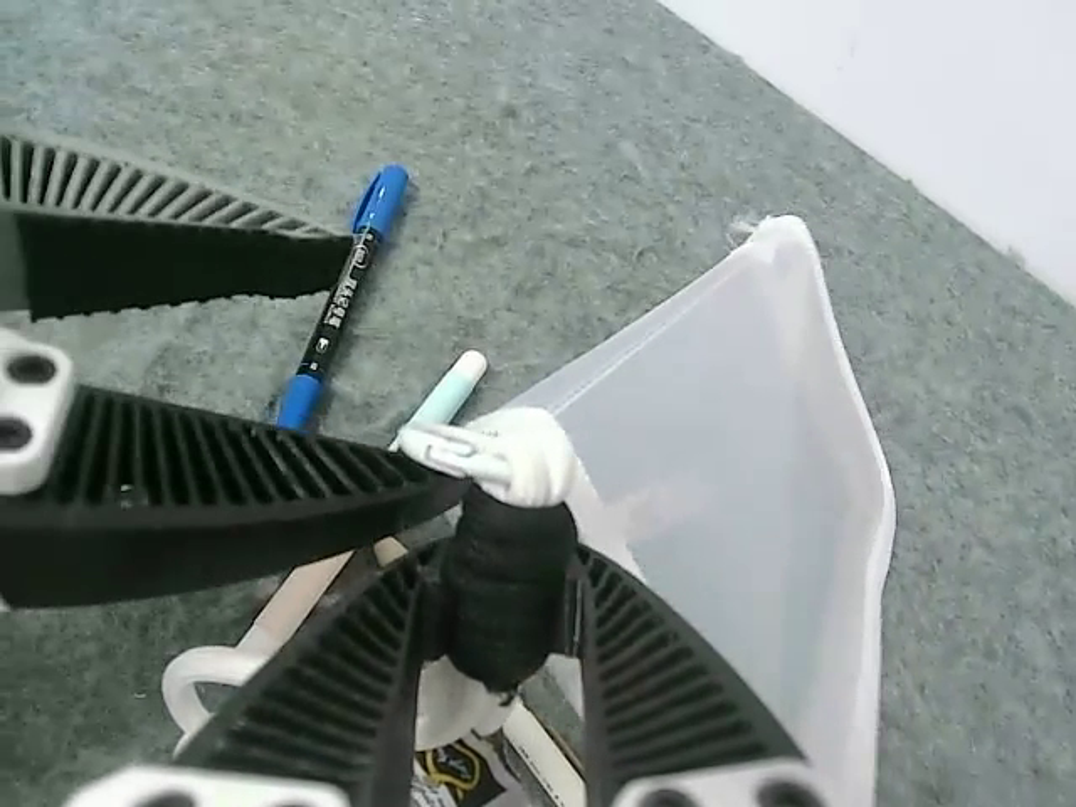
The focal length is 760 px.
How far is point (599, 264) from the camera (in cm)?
32.9
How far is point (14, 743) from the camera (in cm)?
21.3
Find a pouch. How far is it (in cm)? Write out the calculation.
Position in the image: (742, 454)
Endpoints: (655, 310), (877, 723)
Span in the image = √((877 − 655)² + (723 − 310)²) = 469 px
Actual span ≈ 17.7 cm
Distance = focal length × actual span ÷ span in the image = 760 × 17.7 ÷ 469 = 28.7 cm
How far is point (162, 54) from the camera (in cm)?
33.1
